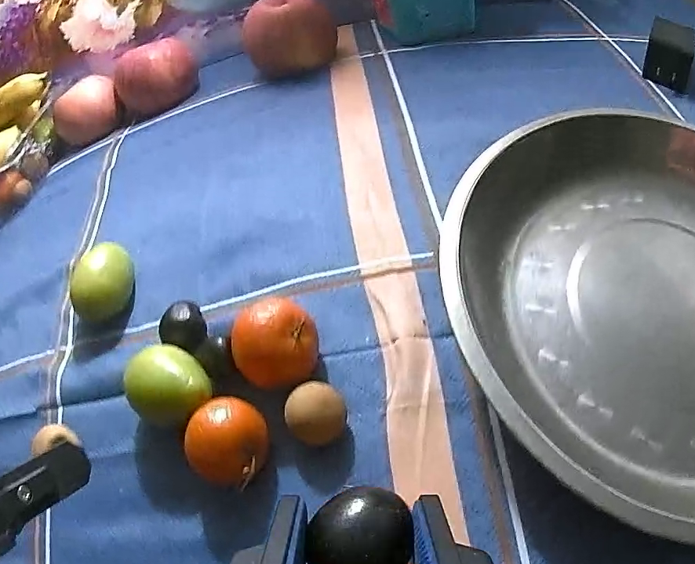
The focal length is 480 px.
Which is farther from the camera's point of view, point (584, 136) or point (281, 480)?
point (584, 136)

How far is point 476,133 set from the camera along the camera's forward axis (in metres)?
0.289

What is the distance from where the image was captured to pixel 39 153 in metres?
0.395

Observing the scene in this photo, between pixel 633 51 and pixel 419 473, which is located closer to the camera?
pixel 419 473

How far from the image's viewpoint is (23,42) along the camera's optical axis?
38.4 centimetres

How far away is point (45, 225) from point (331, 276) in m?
0.280

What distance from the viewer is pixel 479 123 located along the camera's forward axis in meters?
0.295

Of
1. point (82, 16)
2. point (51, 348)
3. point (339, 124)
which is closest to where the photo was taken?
point (51, 348)

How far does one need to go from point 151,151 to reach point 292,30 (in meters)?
0.147

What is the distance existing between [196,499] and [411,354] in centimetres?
11.9

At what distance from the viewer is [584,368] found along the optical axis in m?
0.193

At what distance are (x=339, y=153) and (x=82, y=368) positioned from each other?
204 mm

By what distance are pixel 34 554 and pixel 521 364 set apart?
0.898 ft

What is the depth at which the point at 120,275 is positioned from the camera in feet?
0.860

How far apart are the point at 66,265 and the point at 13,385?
3.79 inches

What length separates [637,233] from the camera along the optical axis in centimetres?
22.8

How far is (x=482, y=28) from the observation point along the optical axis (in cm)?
37.8

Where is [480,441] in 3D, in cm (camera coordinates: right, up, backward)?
(5.5, -6.4, -18.4)

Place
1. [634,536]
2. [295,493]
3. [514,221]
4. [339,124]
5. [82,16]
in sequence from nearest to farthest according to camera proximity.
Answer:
1. [634,536]
2. [295,493]
3. [514,221]
4. [339,124]
5. [82,16]

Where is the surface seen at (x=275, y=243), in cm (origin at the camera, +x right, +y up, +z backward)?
(-4.0, 2.2, -26.9)

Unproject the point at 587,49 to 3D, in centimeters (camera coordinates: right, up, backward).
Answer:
(19.5, 20.8, -33.9)

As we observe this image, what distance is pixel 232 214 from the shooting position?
29.3cm

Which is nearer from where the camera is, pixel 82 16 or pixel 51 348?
pixel 51 348
